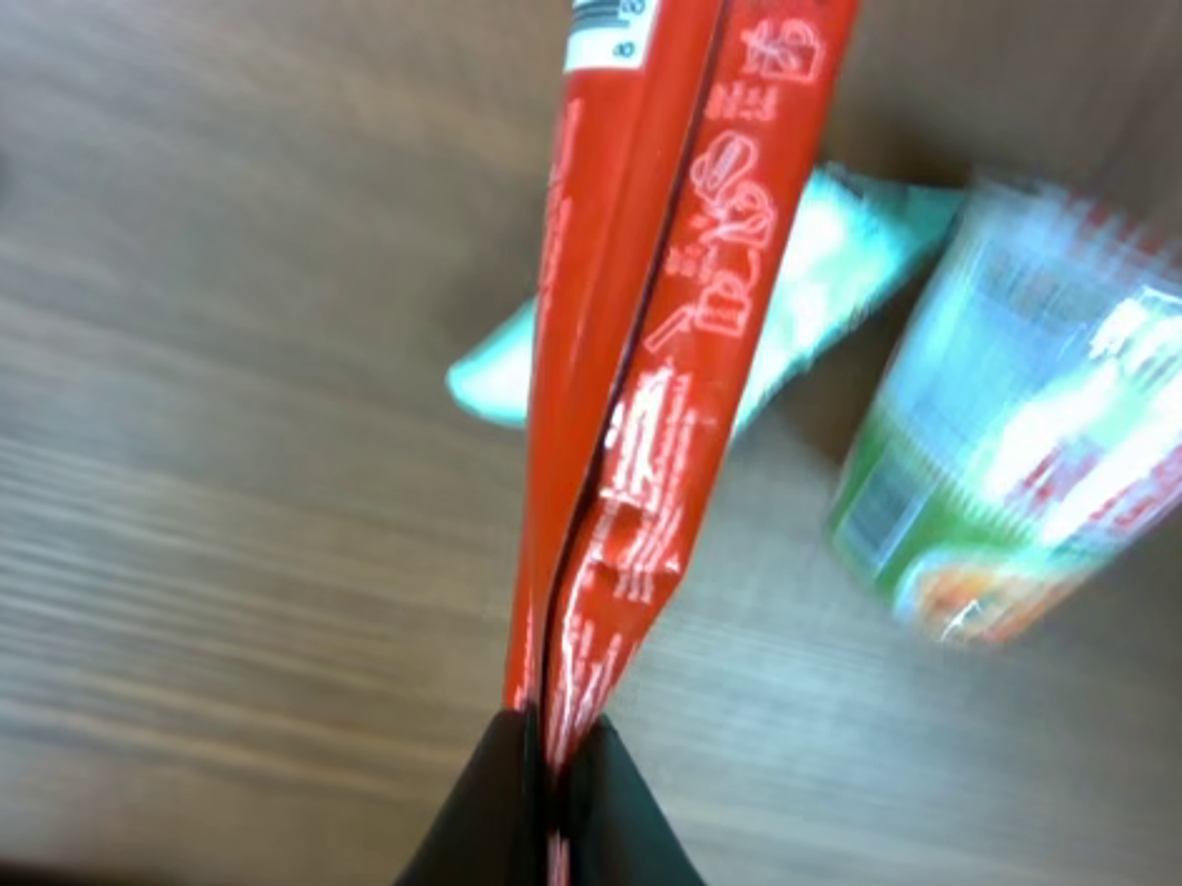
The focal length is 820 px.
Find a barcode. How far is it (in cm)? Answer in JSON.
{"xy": [894, 493], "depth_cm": 22.5}
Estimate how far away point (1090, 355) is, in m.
0.178
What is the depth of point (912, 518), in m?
0.221
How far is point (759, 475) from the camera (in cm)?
28.1
